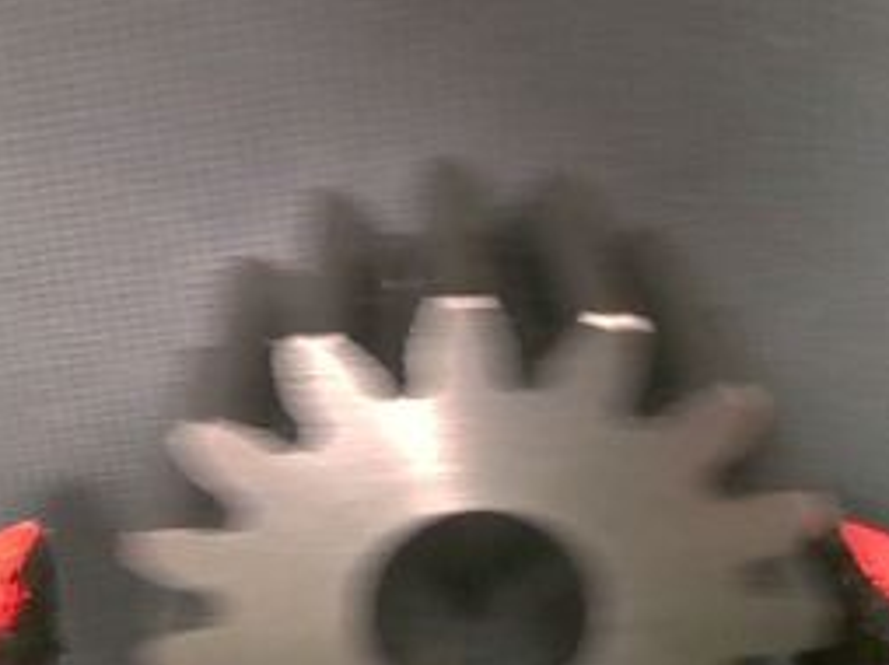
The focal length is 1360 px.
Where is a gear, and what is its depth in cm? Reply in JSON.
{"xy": [551, 463], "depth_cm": 8.0}
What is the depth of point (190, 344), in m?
0.102
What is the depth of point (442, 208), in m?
0.096
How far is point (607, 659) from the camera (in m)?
0.085
